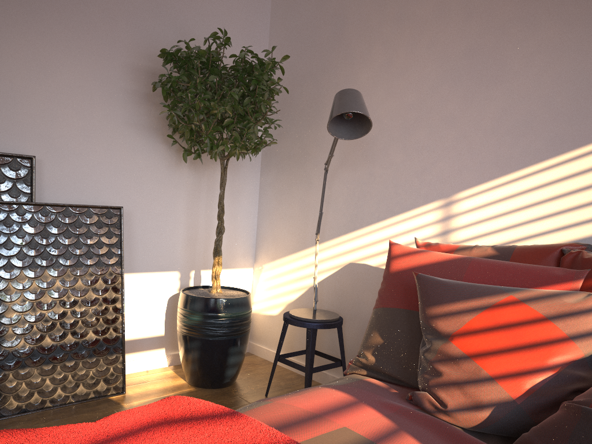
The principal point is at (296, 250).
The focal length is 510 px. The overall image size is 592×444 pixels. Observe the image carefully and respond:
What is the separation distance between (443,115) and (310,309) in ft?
4.16

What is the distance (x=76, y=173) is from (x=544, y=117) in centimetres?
233

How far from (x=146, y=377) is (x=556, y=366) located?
2338mm

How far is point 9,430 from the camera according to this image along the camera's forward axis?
3.51ft

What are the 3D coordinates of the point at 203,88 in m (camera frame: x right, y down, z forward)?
(-0.50, -0.88, 2.78)

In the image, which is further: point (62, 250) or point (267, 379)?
point (267, 379)

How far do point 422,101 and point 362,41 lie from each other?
584mm

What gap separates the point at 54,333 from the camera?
101 inches

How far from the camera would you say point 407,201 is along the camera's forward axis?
270cm

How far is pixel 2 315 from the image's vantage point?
2.40 metres

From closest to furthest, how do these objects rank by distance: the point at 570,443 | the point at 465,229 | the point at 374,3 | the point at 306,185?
the point at 570,443 < the point at 465,229 < the point at 374,3 < the point at 306,185

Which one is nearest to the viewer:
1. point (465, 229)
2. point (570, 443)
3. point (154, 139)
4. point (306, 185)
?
point (570, 443)

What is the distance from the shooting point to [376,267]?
2865mm

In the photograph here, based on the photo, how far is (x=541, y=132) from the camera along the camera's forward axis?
2198 millimetres

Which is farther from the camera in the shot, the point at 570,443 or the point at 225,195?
the point at 225,195

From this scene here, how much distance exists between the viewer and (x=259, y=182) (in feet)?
11.9

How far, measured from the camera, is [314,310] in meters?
2.84

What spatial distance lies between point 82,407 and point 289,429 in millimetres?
1734

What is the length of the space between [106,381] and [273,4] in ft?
8.64

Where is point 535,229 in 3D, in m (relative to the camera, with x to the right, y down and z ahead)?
(1.04, -0.09, 2.22)

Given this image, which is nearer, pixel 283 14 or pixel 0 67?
pixel 0 67

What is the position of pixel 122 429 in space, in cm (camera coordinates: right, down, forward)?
(-38, 40, 113)

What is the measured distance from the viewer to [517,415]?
1392 millimetres
